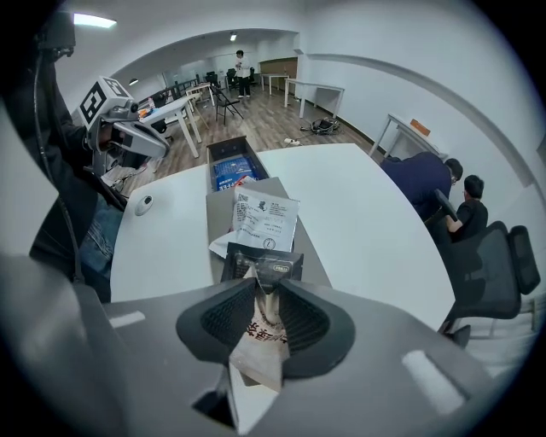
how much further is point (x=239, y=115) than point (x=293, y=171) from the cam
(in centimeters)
226.5
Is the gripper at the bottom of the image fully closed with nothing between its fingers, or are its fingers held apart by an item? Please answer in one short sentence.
The gripper's fingers are held slightly apart by a packet between them.
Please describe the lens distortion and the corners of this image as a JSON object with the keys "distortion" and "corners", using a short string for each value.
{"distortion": "strong fisheye curvature", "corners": "dark vignetting"}
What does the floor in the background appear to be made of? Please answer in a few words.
Wood or wood-effect planks
